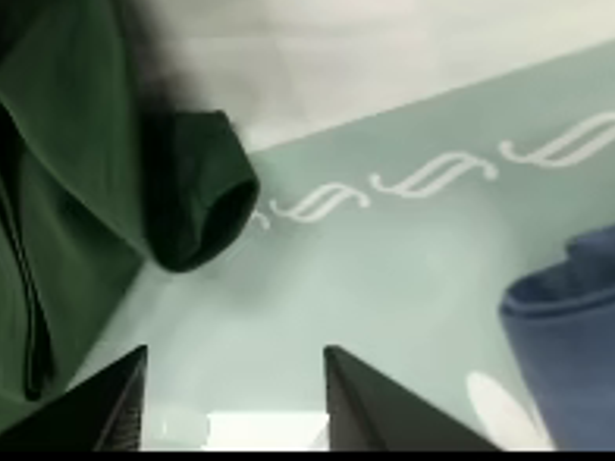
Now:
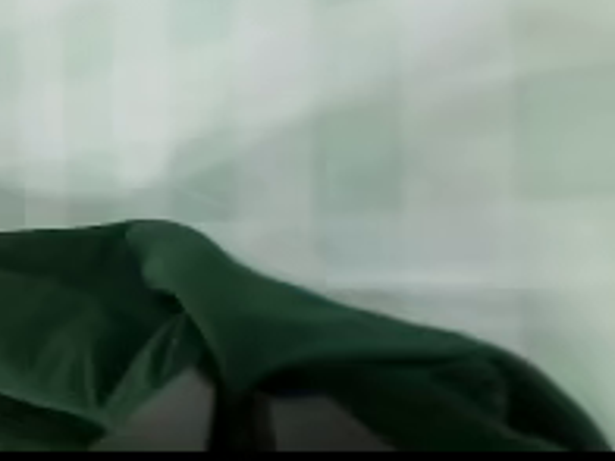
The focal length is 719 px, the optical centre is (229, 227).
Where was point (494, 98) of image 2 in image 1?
out of view
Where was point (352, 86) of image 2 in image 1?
out of view
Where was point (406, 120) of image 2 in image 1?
out of view
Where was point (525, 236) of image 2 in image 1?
out of view
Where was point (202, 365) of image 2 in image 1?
on the gripper
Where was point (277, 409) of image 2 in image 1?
on the gripper
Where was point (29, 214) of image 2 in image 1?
out of view
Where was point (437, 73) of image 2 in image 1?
out of view
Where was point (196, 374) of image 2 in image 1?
on the gripper
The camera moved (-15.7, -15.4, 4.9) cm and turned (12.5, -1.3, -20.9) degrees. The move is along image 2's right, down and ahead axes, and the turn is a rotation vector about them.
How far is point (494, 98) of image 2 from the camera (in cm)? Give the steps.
Same point in image 1: out of view, so can't triangulate
Depth: about 22.9 cm
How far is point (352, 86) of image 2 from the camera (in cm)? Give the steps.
Same point in image 1: out of view, so can't triangulate
Depth: about 26.2 cm
